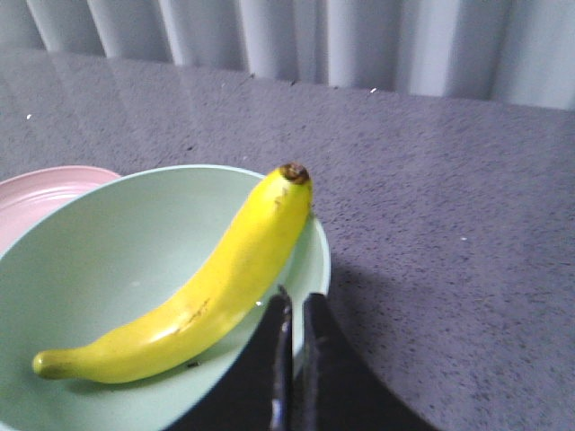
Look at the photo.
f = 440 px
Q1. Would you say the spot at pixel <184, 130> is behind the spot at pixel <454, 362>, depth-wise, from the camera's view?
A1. yes

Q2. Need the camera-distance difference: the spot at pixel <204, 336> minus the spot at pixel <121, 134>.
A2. -28.8 cm

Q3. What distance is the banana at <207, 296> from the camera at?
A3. 27.1 cm

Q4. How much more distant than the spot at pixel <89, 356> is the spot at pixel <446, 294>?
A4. 6.8 cm

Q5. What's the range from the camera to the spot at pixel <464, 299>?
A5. 32.4 cm

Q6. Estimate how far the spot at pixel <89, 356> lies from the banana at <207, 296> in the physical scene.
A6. 7.5 cm

